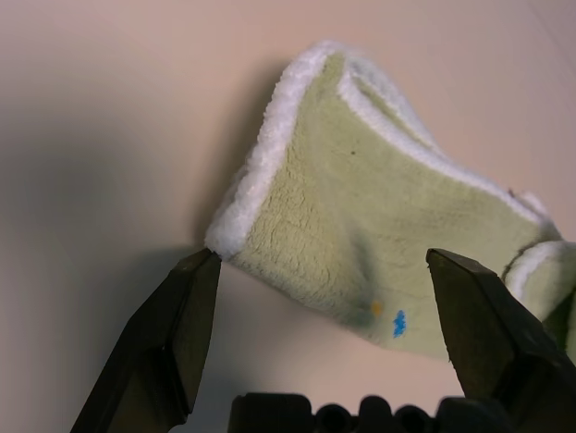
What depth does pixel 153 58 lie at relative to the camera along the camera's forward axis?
0.13m

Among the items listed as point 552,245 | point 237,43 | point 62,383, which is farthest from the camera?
point 552,245

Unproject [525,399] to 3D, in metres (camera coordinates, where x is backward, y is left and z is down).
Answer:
(-0.073, -0.049, 0.037)

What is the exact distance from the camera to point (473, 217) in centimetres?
20.7

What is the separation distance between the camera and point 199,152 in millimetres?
137

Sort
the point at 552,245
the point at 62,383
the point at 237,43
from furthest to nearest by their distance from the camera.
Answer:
the point at 552,245 → the point at 237,43 → the point at 62,383

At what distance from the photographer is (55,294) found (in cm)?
10.5

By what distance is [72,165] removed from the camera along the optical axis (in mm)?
112

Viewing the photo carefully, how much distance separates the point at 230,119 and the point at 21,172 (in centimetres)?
7.3

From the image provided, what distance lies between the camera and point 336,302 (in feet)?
0.48

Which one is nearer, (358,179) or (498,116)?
(358,179)

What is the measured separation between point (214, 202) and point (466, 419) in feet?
0.34

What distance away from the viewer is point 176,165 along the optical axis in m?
0.13

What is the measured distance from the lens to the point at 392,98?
184 mm

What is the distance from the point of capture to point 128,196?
0.394ft

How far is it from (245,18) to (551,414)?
0.553 ft

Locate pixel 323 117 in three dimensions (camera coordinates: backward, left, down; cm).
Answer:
(-15.5, -1.5, -4.2)

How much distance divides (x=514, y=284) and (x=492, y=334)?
6.30 inches

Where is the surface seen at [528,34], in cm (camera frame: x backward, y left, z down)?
(-35.3, -23.4, -17.7)

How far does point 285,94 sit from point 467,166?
0.558ft

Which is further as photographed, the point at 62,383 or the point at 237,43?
the point at 237,43

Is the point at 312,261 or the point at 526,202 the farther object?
the point at 526,202

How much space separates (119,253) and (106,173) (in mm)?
26
